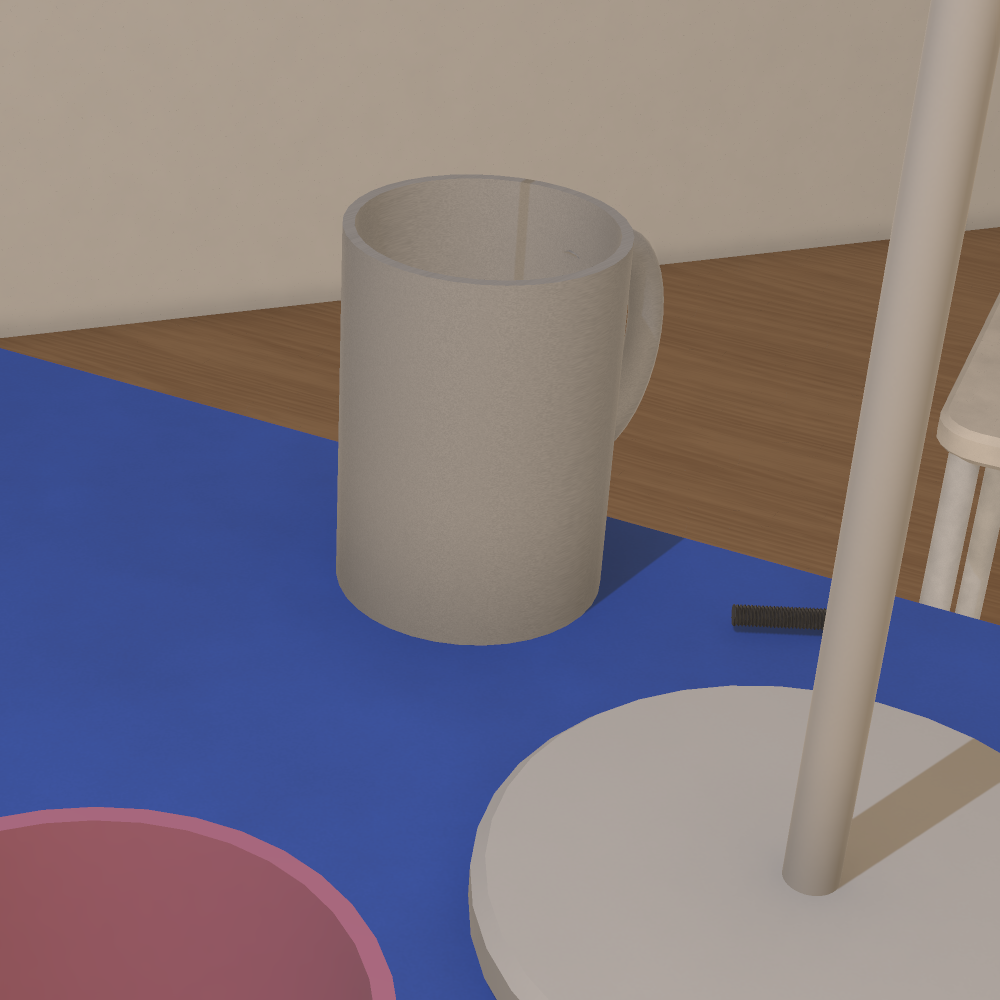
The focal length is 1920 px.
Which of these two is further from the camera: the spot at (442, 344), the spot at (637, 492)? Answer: The spot at (637, 492).
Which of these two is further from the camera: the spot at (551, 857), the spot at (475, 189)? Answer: The spot at (475, 189).
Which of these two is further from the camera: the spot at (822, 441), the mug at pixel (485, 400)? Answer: The spot at (822, 441).
